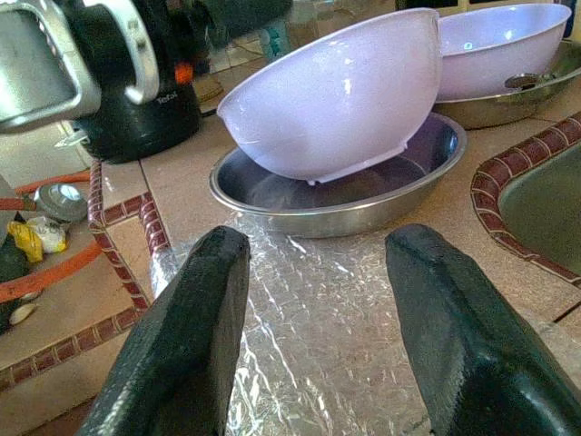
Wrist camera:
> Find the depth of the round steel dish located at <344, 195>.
Around 241mm.
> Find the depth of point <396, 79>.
Around 184mm.
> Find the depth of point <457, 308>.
Around 64mm.
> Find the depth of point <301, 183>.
Around 265mm.
